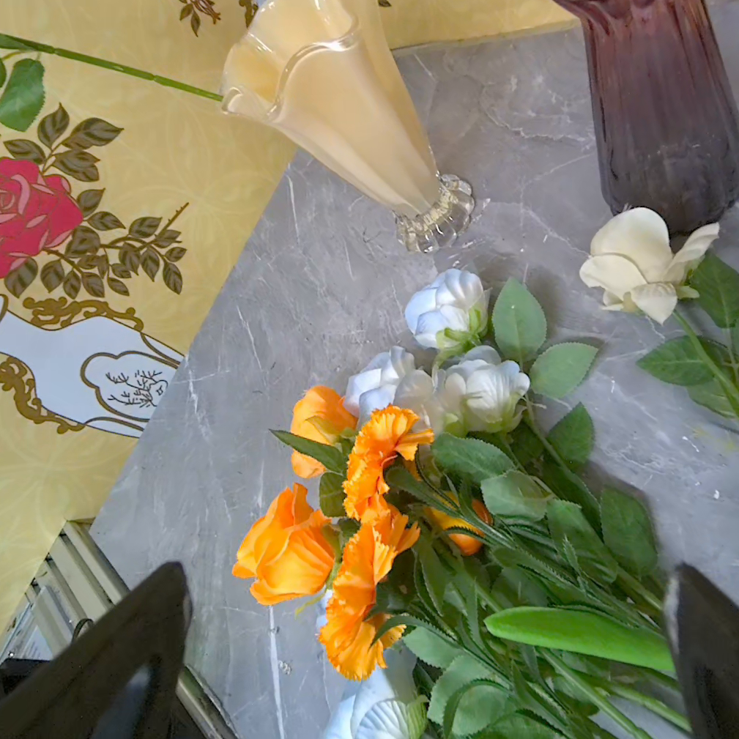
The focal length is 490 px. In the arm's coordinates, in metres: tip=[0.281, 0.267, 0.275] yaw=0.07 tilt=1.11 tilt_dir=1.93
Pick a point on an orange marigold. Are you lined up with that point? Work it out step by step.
Orange marigold: at (390, 438)
Spot straight below the gripper: (647, 630)
Gap right in the picture ≈ -0.106 m
Gap up in the picture ≈ 0.089 m
Picture right, in the arm's axes = (cos(yaw), sin(yaw)) = (cos(0.07), sin(0.07)) = (0.998, 0.070)
Picture up, in the arm's axes = (-sin(yaw), cos(yaw)) = (-0.070, 0.998)
Move = gap right * picture right + gap up * picture up = -0.106 * (0.998, 0.070) + 0.089 * (-0.070, 0.998) = (-0.112, 0.081) m
New position = tip + move = (0.281, 0.267) + (-0.112, 0.081) = (0.169, 0.348) m
Distance to move = sqrt((-0.112)^2 + 0.081^2) = 0.138 m
Lined up (within 0.02 m)? 0.138 >= 0.02, so no
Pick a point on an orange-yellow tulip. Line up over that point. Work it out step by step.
Orange-yellow tulip: at (321, 420)
Spot straight below the gripper: (647, 630)
Gap right in the picture ≈ -0.199 m
Gap up in the picture ≈ 0.130 m
Picture right, in the arm's axes = (cos(yaw), sin(yaw)) = (cos(0.07), sin(0.07)) = (0.998, 0.070)
Picture up, in the arm's axes = (-sin(yaw), cos(yaw)) = (-0.070, 0.998)
Move = gap right * picture right + gap up * picture up = -0.199 * (0.998, 0.070) + 0.130 * (-0.070, 0.998) = (-0.208, 0.116) m
New position = tip + move = (0.281, 0.267) + (-0.208, 0.116) = (0.073, 0.383) m
Distance to move = sqrt((-0.208)^2 + 0.116^2) = 0.238 m
Already lined up (within 0.02 m)? 0.238 >= 0.02, so no
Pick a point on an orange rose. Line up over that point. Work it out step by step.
Orange rose: at (287, 551)
Spot straight below the gripper: (647, 630)
Gap right in the picture ≈ -0.171 m
Gap up in the picture ≈ 0.034 m
Picture right, in the arm's axes = (cos(yaw), sin(yaw)) = (cos(0.07), sin(0.07)) = (0.998, 0.070)
Picture up, in the arm's axes = (-sin(yaw), cos(yaw)) = (-0.070, 0.998)
Move = gap right * picture right + gap up * picture up = -0.171 * (0.998, 0.070) + 0.034 * (-0.070, 0.998) = (-0.173, 0.022) m
New position = tip + move = (0.281, 0.267) + (-0.173, 0.022) = (0.108, 0.289) m
Distance to move = sqrt((-0.173)^2 + 0.022^2) = 0.174 m
Already lined up (within 0.02 m)? 0.174 >= 0.02, so no
